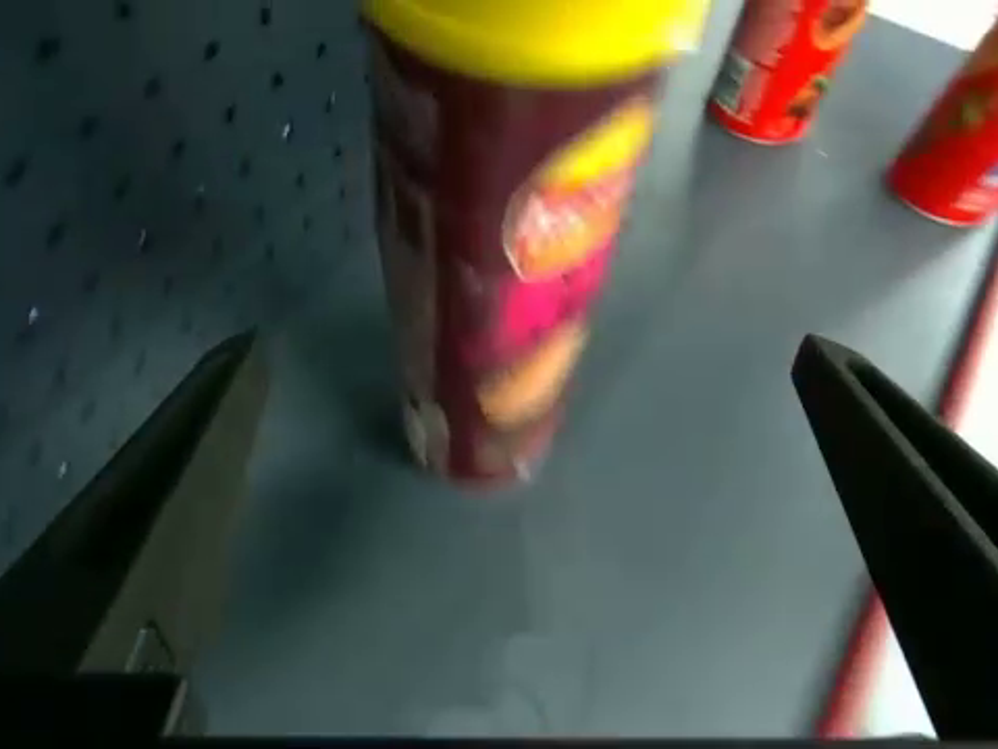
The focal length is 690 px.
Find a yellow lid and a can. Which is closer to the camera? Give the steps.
Yellow lid: at (543, 42), depth ~ 12.4 cm
Can: at (793, 34), depth ~ 36.5 cm
Depths: 12.4 < 36.5
Answer: yellow lid
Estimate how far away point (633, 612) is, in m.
0.272
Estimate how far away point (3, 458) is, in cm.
25.1
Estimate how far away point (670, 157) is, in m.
0.421
